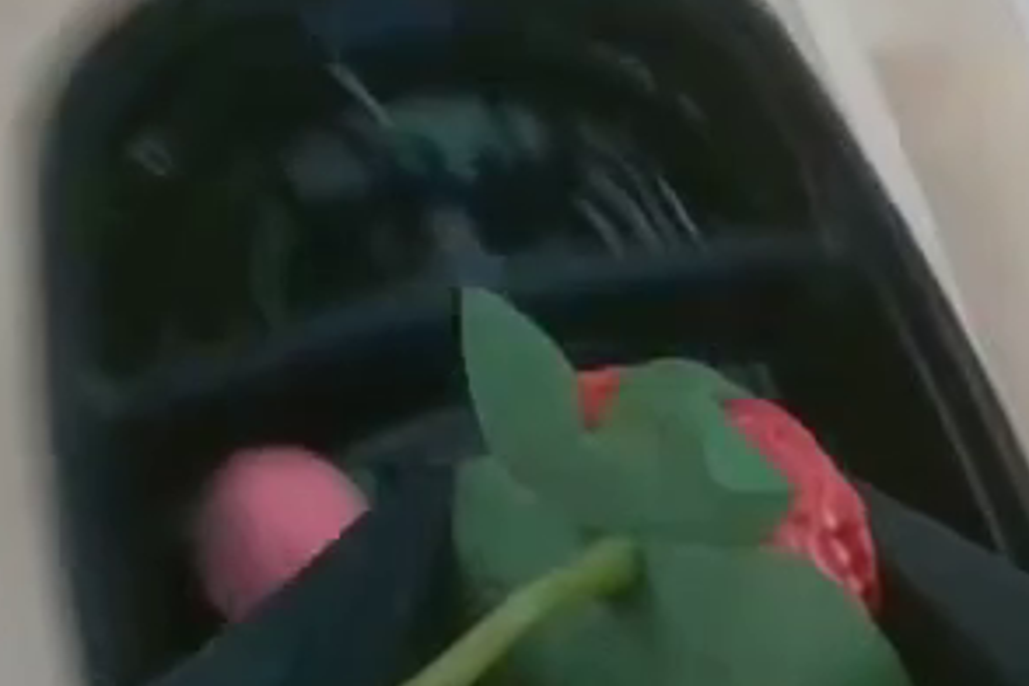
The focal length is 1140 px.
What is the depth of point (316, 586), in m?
0.079
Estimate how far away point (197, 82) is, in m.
0.237
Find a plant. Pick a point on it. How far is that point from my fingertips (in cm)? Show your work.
Where the fingertips would meet: at (614, 548), depth ≈ 10.9 cm
Plant: at (666, 649), depth ≈ 7.8 cm
Forward = object depth - fingertip depth = 7.8 - 10.9 = -3.1 cm
Right of the fingertips ≈ 0.1 cm
Down from the fingertips ≈ 0.2 cm
Distance = √(forward² + right² + down²) = √((-3.1)² + 0.1² + 0.2²) = 3.1 cm
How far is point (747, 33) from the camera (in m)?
0.243
